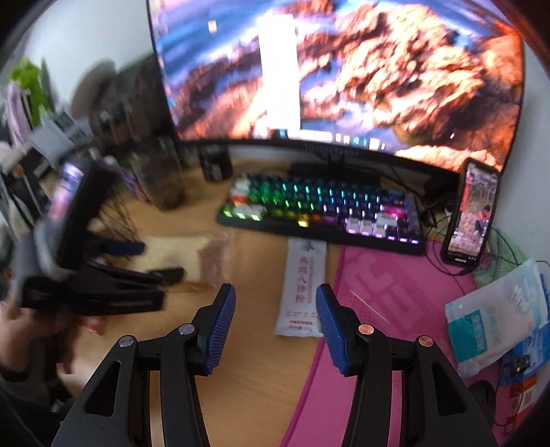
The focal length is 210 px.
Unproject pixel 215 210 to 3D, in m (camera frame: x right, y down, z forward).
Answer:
(-0.101, -0.036, 0.357)

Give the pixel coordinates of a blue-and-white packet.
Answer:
(495, 319)

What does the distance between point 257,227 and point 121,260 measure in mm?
236

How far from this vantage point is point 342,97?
20.9 cm

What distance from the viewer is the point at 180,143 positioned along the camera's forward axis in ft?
1.12

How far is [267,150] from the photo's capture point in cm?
47.1

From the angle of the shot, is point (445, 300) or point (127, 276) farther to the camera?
point (445, 300)

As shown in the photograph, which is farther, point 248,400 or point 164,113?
point 164,113

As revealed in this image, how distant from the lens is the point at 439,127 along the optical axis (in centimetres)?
17.9

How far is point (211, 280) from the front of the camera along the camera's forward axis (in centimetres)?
25.4

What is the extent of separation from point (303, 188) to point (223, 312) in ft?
0.86

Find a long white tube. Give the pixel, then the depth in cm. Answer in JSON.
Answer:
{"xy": [302, 285], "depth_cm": 23.3}

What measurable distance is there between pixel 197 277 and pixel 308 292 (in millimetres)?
133

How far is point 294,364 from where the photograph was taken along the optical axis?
0.585ft

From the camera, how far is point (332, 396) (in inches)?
5.84

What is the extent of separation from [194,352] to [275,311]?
16.4 centimetres

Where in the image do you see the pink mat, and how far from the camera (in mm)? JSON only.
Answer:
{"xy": [395, 309], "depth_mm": 203}

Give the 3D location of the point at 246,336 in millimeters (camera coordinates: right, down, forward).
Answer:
(-29, 111, 203)

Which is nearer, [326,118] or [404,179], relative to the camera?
[326,118]

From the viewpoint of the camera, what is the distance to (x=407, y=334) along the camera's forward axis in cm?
17.8
